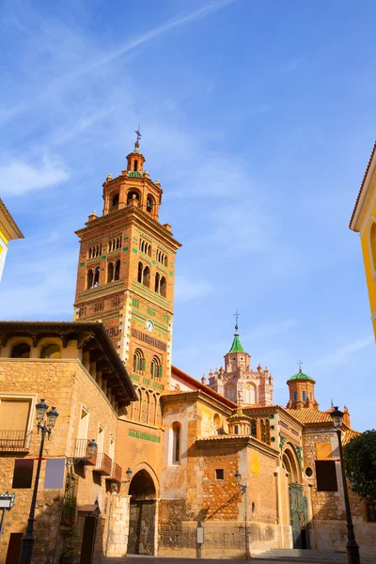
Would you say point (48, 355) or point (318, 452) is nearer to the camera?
point (48, 355)

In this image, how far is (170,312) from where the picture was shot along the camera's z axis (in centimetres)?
3531

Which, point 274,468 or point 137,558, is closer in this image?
point 137,558

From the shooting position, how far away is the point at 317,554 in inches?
1167

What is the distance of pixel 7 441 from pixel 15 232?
6.31 meters

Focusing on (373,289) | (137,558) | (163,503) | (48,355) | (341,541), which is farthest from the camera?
(341,541)

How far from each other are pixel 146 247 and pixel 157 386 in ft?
30.0

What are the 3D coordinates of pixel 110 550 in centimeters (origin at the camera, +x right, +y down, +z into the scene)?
(-357, 1235, 2511)

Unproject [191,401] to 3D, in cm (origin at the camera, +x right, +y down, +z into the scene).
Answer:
(19, 683, 3108)

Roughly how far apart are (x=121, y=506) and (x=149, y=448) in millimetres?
3950

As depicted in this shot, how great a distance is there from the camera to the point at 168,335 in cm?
3456

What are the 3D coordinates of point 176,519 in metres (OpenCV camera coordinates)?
(-0.62, 12.46, 28.66)

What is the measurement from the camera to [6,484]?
15734mm

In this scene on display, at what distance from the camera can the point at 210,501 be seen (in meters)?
28.2

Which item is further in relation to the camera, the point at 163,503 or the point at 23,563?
the point at 163,503

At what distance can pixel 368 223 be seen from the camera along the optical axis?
14133mm

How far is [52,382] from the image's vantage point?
56.0 feet

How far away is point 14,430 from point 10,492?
1.76 m

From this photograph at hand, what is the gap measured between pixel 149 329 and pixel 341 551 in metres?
18.5

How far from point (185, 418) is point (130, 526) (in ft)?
21.0

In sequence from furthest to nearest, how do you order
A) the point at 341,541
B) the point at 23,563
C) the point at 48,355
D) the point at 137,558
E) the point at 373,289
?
the point at 341,541 → the point at 137,558 → the point at 48,355 → the point at 373,289 → the point at 23,563

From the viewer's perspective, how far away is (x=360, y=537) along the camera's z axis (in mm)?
34688

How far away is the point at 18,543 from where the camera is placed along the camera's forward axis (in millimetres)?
14898
